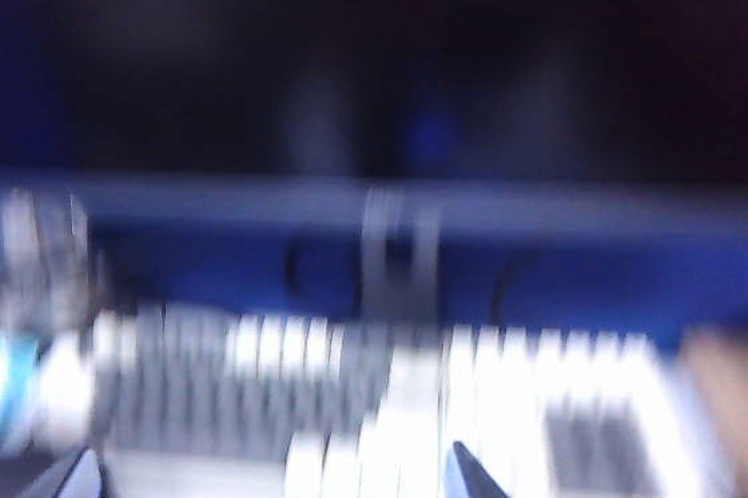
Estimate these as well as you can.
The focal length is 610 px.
Question: How far is the keyboard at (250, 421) laterally from where the fingertips are? Spell it out.
Answer: Left five centimetres.

Question: Would a 9 centimetres advance of the TCP along its approach vector fall short of the keyboard? Return a boolean.
Answer: True

